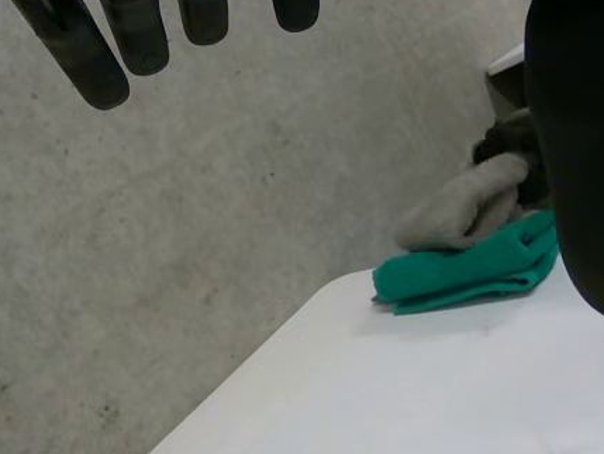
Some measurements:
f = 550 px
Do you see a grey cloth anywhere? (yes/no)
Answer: Yes
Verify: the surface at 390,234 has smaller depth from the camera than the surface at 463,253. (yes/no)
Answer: No
